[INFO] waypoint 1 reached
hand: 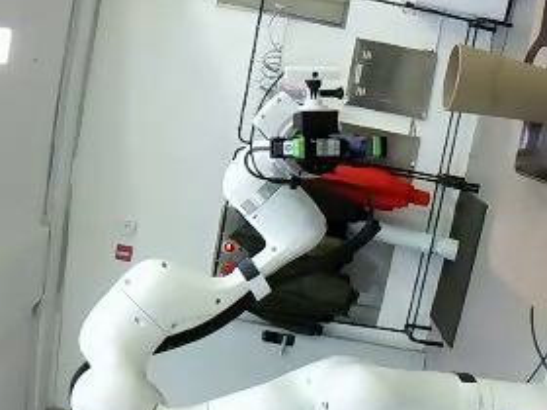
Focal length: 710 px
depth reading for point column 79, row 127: 477 centimetres.
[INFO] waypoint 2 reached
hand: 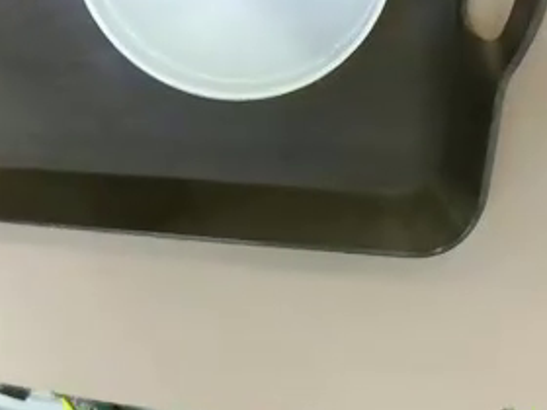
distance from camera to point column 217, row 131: 33 centimetres.
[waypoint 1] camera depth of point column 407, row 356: 496 centimetres.
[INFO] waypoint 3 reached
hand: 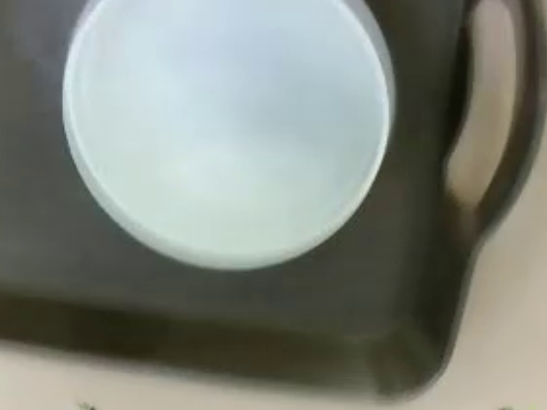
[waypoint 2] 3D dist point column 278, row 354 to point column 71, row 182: 15 centimetres.
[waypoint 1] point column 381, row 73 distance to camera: 472 centimetres.
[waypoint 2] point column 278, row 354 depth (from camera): 40 centimetres.
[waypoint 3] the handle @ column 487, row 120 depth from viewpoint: 27 centimetres.
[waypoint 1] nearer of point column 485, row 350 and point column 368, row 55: Point column 485, row 350.
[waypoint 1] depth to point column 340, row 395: 88 centimetres.
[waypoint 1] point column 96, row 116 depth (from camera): 475 centimetres.
